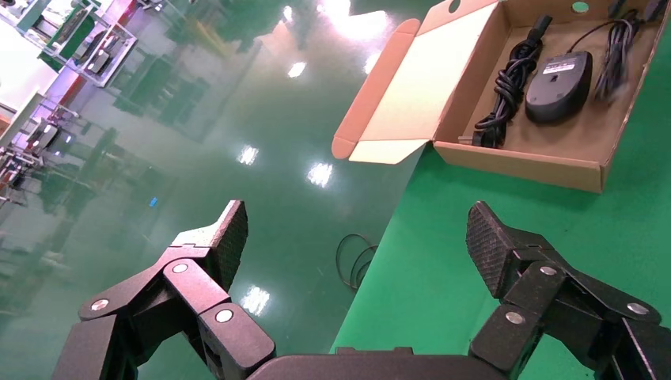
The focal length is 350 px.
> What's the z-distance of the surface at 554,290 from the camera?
approx. 9.5 cm
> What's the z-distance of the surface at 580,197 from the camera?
approx. 37.6 cm
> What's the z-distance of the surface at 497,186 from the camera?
approx. 42.9 cm
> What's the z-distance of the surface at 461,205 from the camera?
approx. 44.5 cm
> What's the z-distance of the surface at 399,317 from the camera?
approx. 43.2 cm
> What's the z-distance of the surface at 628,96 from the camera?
approx. 38.4 cm
